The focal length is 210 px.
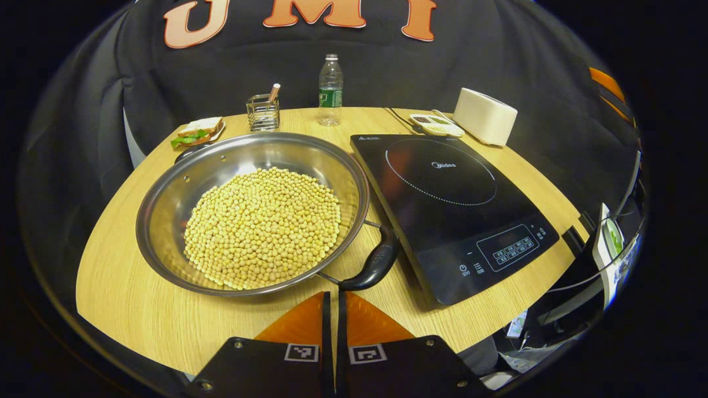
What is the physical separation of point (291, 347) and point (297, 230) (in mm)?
186

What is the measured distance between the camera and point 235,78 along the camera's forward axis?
561 mm

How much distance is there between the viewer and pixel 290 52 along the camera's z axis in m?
0.547

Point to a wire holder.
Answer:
(264,114)

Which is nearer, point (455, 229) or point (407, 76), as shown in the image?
point (455, 229)

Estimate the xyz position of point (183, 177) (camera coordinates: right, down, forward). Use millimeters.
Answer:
(-250, -34, 233)

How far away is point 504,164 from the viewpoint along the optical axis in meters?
0.483

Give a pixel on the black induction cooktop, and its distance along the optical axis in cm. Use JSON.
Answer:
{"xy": [448, 205], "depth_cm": 25.9}

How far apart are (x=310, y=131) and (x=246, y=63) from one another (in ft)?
1.447

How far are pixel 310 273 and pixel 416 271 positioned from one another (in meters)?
0.109

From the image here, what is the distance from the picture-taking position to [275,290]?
131 millimetres

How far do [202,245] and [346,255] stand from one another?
0.181 metres

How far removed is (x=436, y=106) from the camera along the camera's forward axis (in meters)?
0.831

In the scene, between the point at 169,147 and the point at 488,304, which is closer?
the point at 488,304

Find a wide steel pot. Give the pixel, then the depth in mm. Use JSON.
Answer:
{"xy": [173, 196], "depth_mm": 215}

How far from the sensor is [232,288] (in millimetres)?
172

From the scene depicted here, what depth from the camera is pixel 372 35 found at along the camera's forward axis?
537 mm

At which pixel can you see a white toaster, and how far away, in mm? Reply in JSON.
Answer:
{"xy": [484, 124], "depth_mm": 528}

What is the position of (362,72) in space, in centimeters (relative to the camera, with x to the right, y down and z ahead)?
(4.7, -54.1, 65.9)

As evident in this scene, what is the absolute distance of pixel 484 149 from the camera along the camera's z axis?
54.1 cm

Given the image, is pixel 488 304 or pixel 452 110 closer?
pixel 488 304

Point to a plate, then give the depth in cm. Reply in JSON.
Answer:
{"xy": [218, 133], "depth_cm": 45.4}

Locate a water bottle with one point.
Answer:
(330,90)
